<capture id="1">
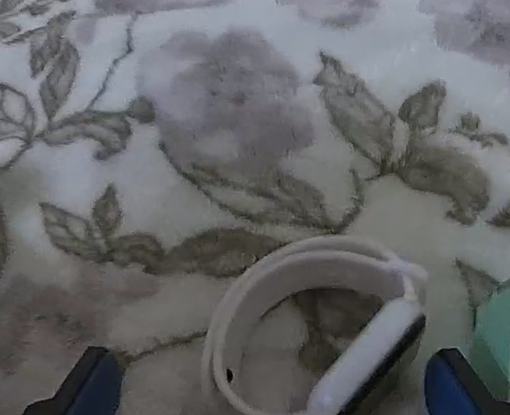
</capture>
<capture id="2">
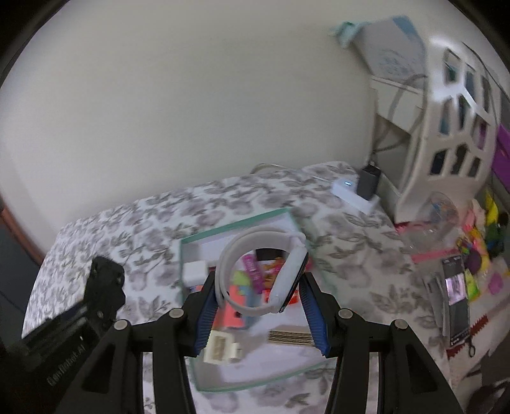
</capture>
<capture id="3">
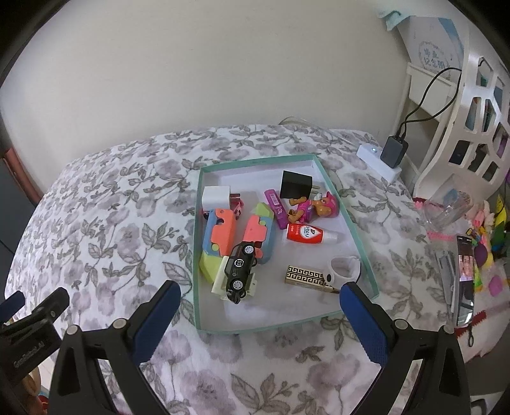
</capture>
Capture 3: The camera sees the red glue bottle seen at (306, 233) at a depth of 0.273 m.
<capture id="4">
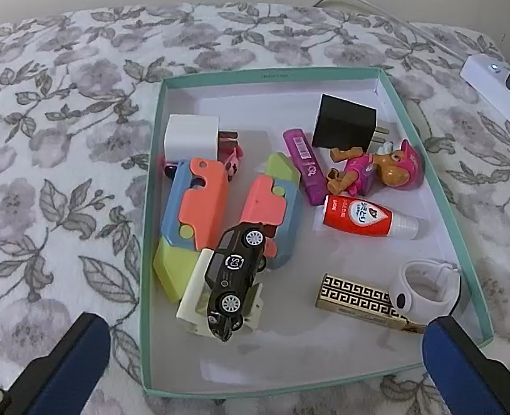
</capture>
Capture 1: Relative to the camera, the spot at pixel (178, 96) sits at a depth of 0.176 m.
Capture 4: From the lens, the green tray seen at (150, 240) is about 0.273 m away.
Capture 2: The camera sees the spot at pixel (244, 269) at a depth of 0.346 m.
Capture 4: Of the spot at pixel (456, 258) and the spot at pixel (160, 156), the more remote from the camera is the spot at pixel (160, 156).
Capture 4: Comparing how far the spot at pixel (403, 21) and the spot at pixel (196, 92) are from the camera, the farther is the spot at pixel (403, 21).
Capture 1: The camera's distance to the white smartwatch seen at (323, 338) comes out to 0.136 m.
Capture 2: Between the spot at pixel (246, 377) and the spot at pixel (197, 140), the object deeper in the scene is the spot at pixel (197, 140).
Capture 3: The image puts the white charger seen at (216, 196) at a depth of 0.286 m.
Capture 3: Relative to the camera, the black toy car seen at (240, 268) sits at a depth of 0.208 m.
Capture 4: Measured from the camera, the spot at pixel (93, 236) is 0.297 m away.
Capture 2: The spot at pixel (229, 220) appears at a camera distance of 0.440 m.
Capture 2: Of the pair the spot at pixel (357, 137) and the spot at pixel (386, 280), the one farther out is the spot at pixel (357, 137).
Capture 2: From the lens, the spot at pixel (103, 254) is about 0.430 m away.
